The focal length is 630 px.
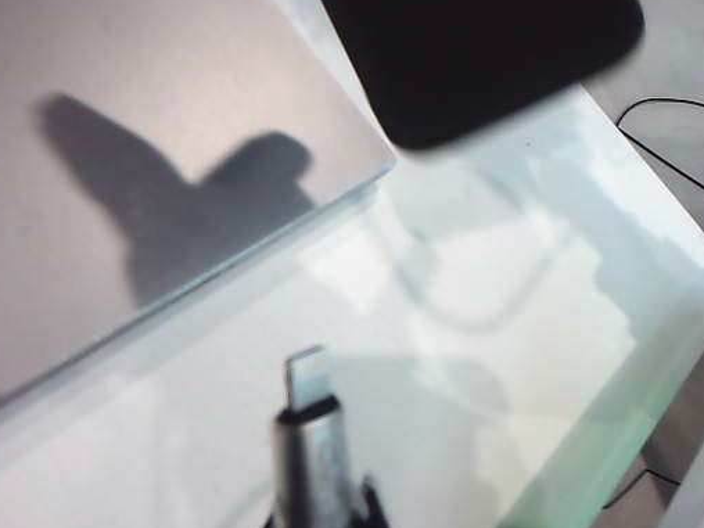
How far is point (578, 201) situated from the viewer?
37.4cm

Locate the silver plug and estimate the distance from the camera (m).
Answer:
[306,464], 0.081 m

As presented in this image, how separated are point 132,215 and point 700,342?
320mm

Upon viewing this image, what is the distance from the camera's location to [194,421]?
23.8cm

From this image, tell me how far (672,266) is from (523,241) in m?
0.113

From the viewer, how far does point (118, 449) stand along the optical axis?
225mm

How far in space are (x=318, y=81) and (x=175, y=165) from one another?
87mm

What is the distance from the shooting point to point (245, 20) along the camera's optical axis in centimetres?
30.1

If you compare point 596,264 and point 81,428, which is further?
point 596,264

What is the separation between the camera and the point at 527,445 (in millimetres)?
289

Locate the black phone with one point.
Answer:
[491,25]

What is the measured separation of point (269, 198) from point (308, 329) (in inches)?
2.27

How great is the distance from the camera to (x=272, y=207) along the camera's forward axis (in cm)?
26.7

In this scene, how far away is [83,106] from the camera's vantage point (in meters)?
0.250

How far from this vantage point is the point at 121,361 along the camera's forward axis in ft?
0.777

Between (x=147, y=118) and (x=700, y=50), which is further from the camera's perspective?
(x=700, y=50)

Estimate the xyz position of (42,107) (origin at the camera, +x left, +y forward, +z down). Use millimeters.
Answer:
(115, 243, -59)

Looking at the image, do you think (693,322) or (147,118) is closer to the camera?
(147,118)

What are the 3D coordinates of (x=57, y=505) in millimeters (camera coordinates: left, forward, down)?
(94, 211, 77)
